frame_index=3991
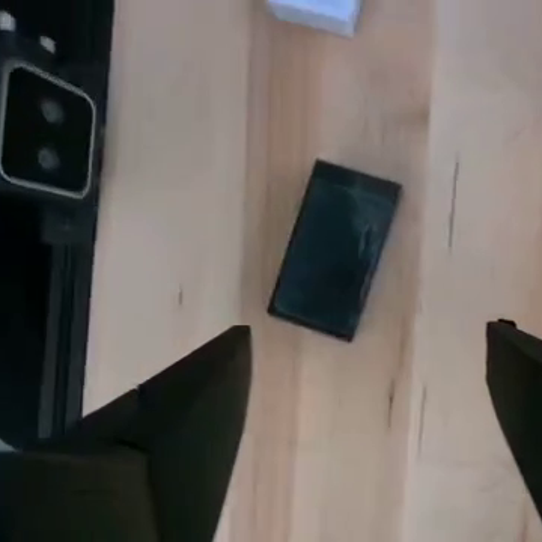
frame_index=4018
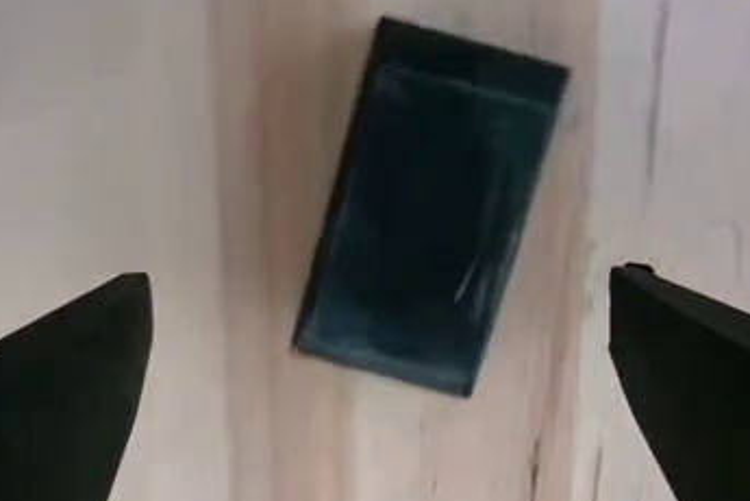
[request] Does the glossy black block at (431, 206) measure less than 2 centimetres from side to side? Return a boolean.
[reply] False
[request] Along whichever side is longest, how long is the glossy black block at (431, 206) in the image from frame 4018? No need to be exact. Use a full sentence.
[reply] In the real world, the longest dimension of the glossy black block at (431, 206) in the image from frame 4018 is about 6 centimetres.
